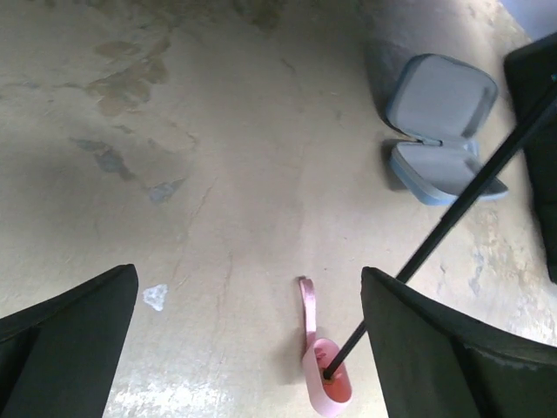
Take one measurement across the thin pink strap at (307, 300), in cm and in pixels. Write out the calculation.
True size ≈ 5.5 cm
Endpoints: (305, 278), (313, 341)
Size in the image = √((313 - 305)² + (341 - 278)²) = 64 px
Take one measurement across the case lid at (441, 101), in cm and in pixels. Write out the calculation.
True size ≈ 9.1 cm
Endpoints: (424, 141), (459, 61)
Size in the image = √((459 - 424)² + (141 - 61)²) = 87 px
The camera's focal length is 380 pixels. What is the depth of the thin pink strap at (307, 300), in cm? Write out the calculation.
Depth = focal length × true size / size in the image = 380 × 5.5 / 64 = 32.7 cm
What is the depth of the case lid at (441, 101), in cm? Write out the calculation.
Depth = focal length × true size / size in the image = 380 × 9.1 / 87 = 39.7 cm
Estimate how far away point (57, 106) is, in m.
0.223
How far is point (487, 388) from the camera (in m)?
0.064
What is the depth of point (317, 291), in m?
0.330
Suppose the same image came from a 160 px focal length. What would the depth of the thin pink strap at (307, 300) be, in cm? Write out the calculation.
Depth = focal length × true size / size in the image = 160 × 5.5 / 64 = 13.8 cm
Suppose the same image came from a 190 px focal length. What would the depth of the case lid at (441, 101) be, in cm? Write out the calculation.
Depth = focal length × true size / size in the image = 190 × 9.1 / 87 = 19.9 cm
